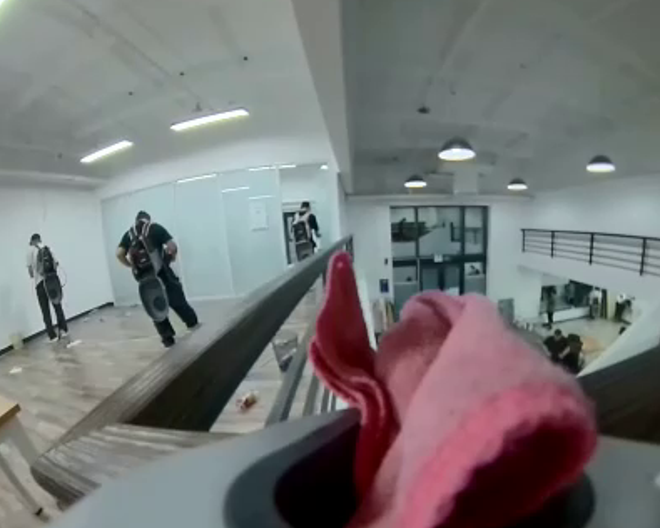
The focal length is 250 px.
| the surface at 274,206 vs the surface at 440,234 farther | The surface at 440,234 |
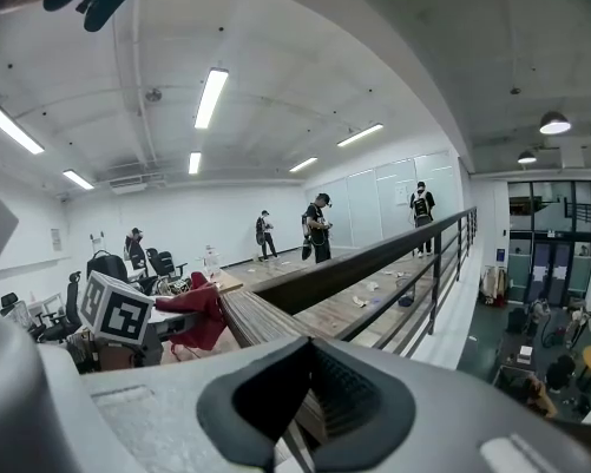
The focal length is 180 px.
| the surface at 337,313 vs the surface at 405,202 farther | The surface at 405,202 |
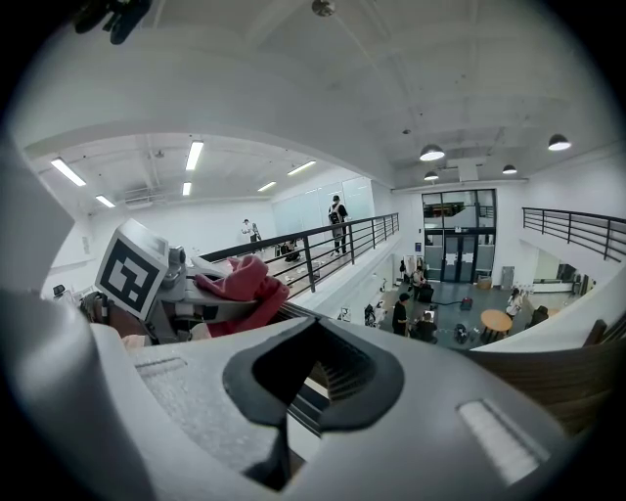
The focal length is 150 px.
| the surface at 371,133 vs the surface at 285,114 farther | The surface at 371,133 |
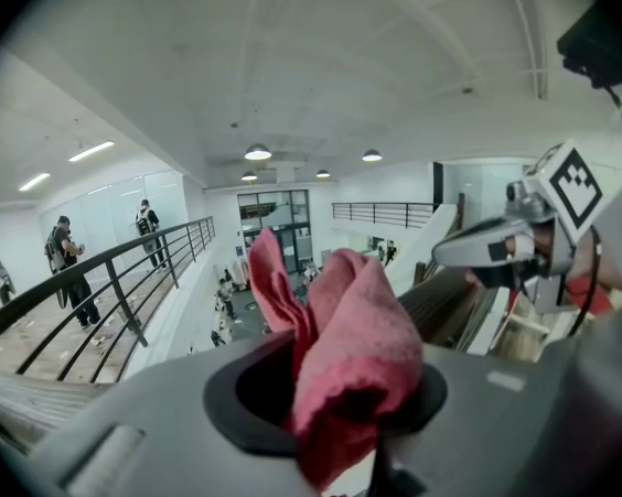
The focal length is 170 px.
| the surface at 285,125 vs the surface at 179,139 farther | The surface at 285,125 |
